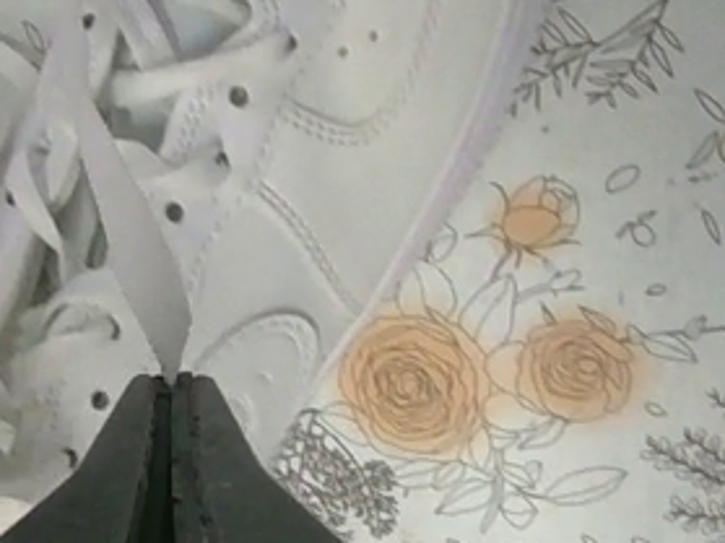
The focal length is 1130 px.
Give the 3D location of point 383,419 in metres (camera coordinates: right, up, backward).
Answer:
(0.004, -0.040, -0.307)

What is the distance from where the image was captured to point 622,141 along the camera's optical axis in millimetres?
269

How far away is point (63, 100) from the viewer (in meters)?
0.23

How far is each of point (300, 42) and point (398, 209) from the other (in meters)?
0.06

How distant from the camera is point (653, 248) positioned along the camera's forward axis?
0.900ft

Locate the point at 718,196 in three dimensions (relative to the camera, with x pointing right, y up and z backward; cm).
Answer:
(7.8, 1.7, -26.7)

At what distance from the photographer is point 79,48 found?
9.09 inches

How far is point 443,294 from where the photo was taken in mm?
292

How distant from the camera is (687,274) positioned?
0.898 ft

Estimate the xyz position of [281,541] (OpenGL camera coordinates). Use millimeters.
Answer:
(-7, -22, -91)

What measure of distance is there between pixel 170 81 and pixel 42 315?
0.178 feet

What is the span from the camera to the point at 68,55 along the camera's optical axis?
231 millimetres

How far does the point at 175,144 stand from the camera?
0.758 feet

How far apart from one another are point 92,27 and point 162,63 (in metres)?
0.02

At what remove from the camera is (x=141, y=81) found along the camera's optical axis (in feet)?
0.75
